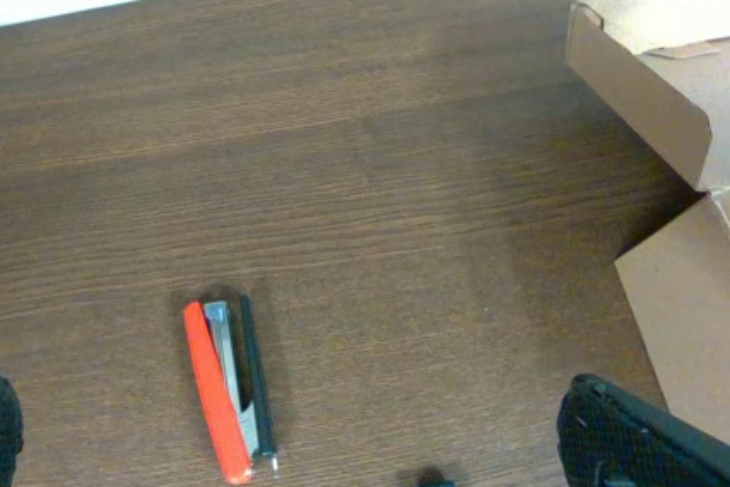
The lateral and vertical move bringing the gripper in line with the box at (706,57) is 0.25 m to the right and 0.01 m up.
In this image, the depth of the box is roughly 0.34 m.
